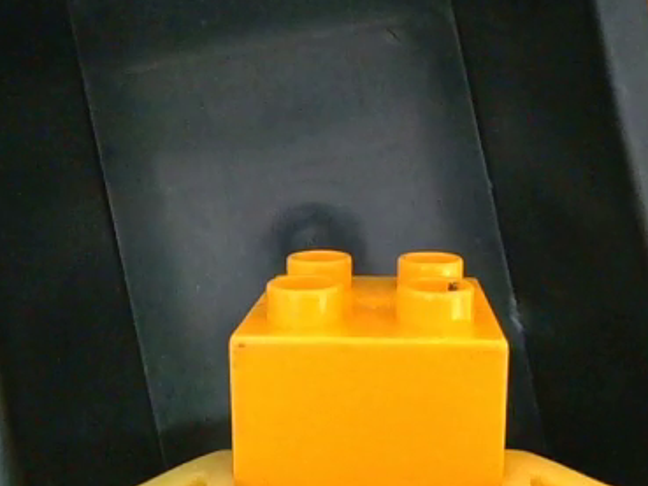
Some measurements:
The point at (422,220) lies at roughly 17.8cm from the camera.
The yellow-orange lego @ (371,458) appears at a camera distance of 7.7cm.
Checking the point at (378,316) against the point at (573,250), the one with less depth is the point at (378,316).
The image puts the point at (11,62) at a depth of 13.5cm.
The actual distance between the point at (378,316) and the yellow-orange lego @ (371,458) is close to 1.7cm.
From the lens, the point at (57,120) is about 15.4cm away.
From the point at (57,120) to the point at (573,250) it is 11.3cm.
